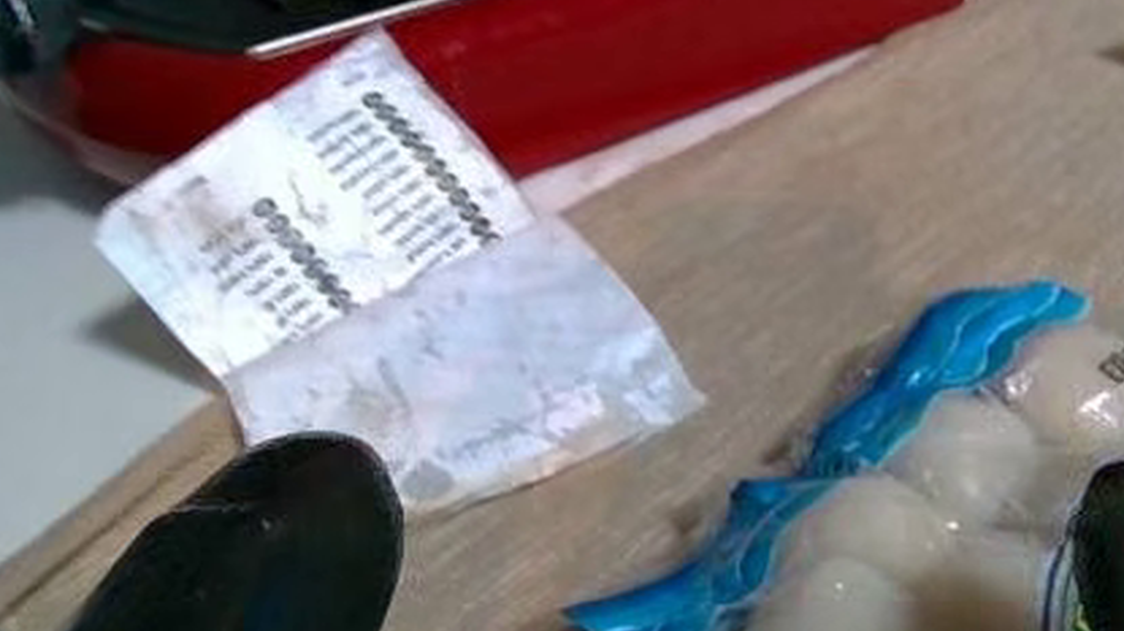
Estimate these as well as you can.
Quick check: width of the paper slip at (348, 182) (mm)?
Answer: About 42 mm
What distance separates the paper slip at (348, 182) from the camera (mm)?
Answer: About 223 mm
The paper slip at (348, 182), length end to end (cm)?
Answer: About 7.2 cm
